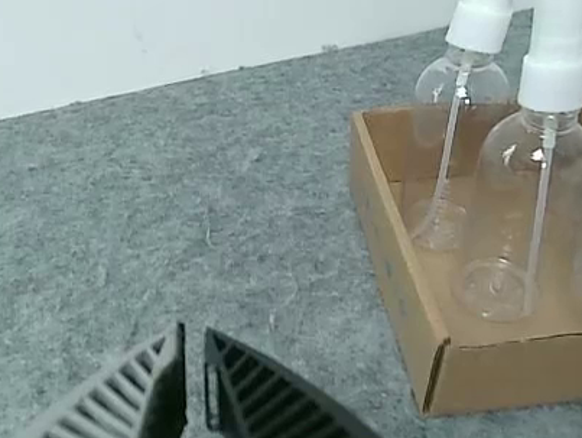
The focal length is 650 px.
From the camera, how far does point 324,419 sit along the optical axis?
0.102m

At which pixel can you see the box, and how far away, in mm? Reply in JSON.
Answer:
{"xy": [429, 327], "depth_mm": 228}

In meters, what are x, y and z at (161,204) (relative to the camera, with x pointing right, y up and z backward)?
(-0.067, 0.007, -0.333)

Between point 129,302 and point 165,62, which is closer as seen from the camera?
point 129,302

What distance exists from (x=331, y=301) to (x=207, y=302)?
55 millimetres

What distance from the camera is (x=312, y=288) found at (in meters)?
0.291

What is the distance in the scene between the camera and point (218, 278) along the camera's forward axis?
11.70 inches

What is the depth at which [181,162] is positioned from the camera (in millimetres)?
359

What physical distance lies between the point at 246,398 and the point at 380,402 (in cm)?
15.5

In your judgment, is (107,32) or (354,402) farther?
(107,32)

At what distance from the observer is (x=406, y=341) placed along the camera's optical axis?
0.258 metres

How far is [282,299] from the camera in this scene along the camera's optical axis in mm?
287

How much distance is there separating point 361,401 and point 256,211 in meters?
0.113

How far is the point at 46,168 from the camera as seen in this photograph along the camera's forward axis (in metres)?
0.361

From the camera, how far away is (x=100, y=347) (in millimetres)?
273

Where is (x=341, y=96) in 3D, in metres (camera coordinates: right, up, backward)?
(0.031, 0.075, -0.401)

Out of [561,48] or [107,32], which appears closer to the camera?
[561,48]

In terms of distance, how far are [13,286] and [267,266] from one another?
0.392 ft
